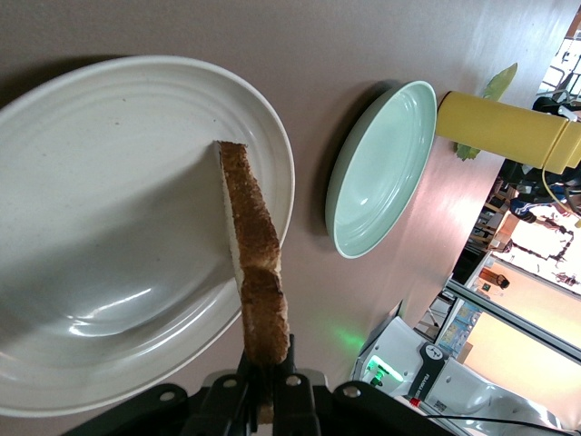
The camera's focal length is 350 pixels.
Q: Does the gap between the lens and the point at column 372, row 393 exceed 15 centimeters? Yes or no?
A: no
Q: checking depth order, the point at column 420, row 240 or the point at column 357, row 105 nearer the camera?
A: the point at column 357, row 105
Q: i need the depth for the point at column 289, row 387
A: ~11.5 centimeters
